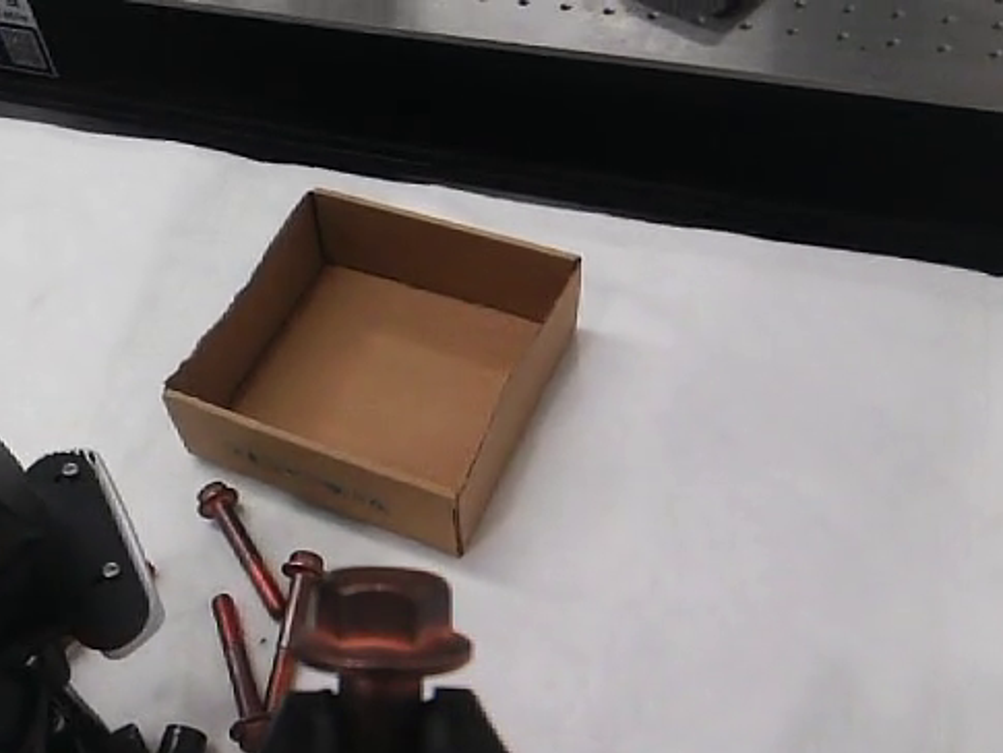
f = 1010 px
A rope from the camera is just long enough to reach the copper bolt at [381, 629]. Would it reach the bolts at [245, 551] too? no
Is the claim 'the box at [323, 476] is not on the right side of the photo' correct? yes
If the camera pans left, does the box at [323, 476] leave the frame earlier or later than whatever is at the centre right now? later
